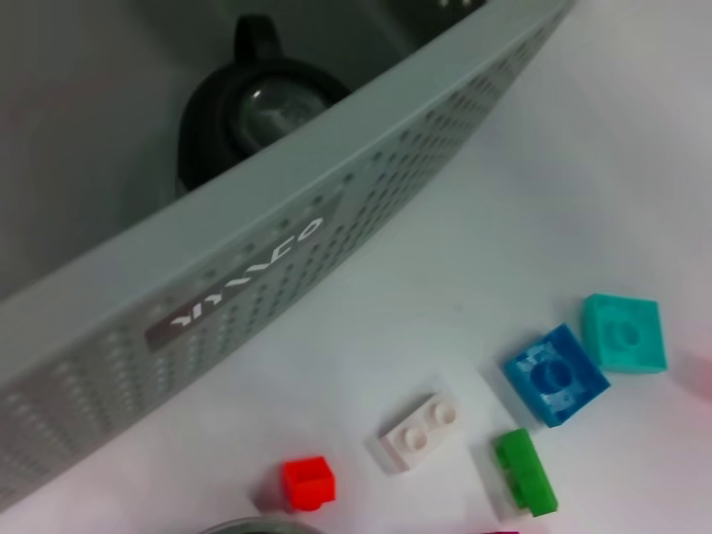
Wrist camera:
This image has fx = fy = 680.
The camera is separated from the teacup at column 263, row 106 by 0.241 metres.
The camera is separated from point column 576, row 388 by 0.278 metres.
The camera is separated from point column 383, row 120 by 0.122 metres.
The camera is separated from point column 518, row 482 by 0.257 metres.
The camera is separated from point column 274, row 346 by 0.263 metres.
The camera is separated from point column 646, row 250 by 0.327 metres.
